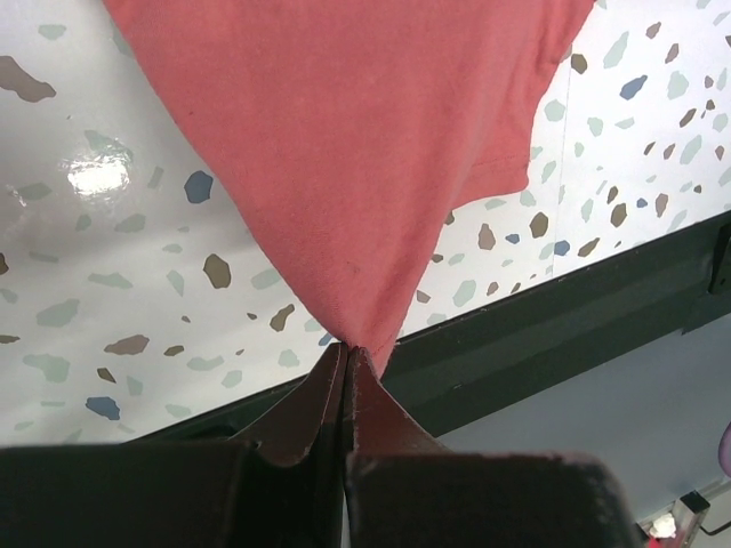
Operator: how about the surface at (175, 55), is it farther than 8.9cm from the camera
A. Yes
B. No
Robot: A
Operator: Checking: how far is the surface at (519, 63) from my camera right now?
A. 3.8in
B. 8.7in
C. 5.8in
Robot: B
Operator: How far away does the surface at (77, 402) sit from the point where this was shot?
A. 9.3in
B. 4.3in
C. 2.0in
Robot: A
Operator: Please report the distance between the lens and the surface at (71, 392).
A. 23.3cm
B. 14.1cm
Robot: A
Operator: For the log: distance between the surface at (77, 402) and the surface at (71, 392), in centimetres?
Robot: 0.8cm
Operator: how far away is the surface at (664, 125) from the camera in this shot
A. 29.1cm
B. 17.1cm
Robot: A
